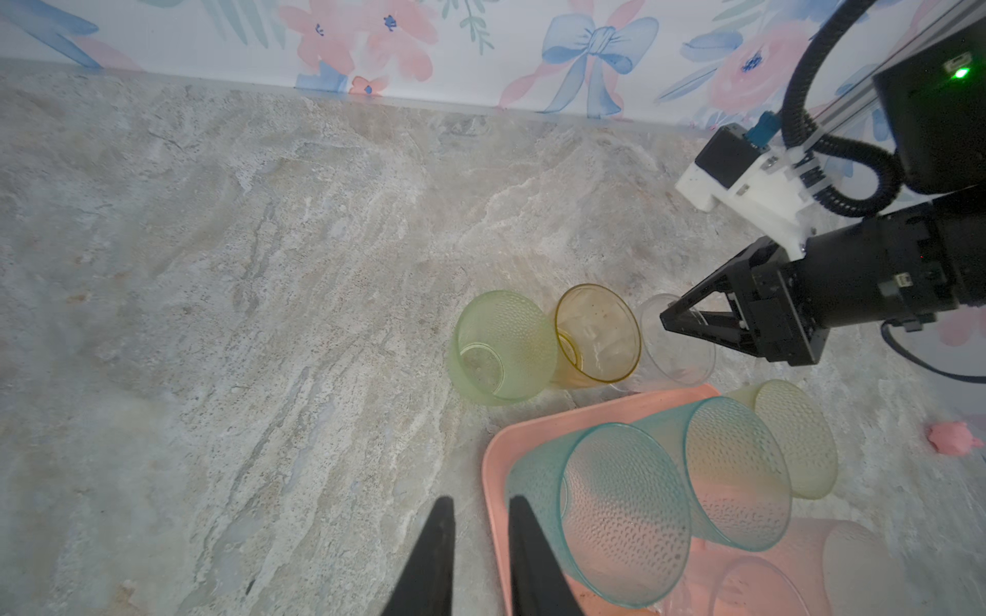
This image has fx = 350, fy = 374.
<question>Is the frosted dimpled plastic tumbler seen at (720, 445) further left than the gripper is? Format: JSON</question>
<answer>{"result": false}</answer>
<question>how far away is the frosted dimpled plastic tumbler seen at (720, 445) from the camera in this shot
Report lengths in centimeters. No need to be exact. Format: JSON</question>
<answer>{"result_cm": 21}</answer>
